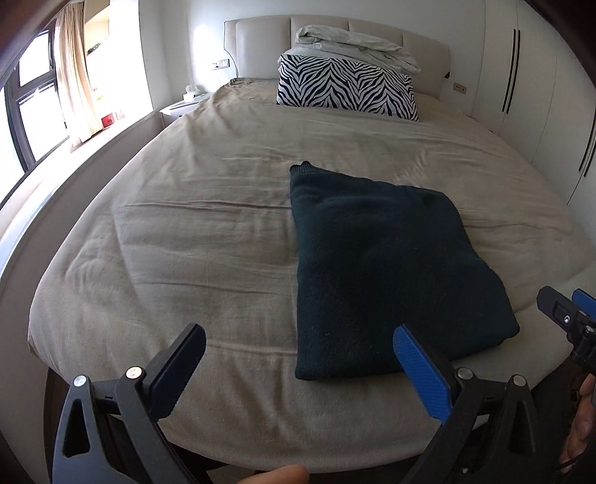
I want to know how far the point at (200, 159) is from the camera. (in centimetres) The camera is 42.8 centimetres from the point at (200, 159).
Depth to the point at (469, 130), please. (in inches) The depth is 30.4 inches.
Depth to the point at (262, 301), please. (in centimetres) It's about 22.8 centimetres away.
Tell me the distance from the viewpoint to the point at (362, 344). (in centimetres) 17.3 centimetres or so.
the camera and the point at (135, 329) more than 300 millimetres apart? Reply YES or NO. NO
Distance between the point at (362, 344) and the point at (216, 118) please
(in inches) It's about 31.2 inches.
